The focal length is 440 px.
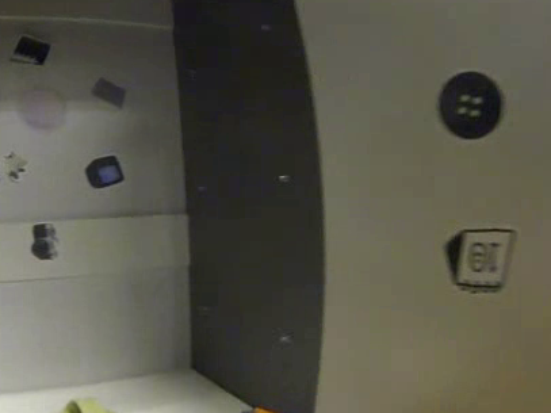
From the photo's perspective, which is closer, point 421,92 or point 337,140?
point 421,92

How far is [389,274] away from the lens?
0.924ft

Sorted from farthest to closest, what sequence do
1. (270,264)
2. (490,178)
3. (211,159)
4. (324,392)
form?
(211,159), (270,264), (324,392), (490,178)

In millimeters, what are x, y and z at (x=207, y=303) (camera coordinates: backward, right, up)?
(-527, -81, -139)

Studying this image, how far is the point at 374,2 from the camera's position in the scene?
0.871ft

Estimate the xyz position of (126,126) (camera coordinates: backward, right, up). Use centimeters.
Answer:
(-52.7, -18.8, 11.9)

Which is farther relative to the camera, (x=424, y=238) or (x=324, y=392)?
(x=324, y=392)

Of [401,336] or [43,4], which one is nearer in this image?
[401,336]

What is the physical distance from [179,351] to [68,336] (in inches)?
6.39

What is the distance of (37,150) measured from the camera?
0.456 m

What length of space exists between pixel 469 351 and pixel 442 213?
0.297 feet

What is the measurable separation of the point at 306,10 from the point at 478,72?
0.563ft

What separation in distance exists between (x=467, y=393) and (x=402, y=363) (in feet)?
0.188

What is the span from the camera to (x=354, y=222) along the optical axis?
0.310 meters

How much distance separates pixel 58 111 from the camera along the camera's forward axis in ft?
1.551

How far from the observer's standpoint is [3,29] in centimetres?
42.6

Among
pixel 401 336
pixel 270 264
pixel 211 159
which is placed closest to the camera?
pixel 401 336

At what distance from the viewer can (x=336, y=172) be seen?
32.3 centimetres

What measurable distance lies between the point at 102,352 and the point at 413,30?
0.523 meters

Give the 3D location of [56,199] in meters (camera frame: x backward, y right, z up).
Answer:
(-0.468, -0.260, 0.010)

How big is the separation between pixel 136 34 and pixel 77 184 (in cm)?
25.7

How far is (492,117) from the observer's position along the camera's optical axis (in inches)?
8.34

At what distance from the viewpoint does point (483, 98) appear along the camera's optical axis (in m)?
0.214
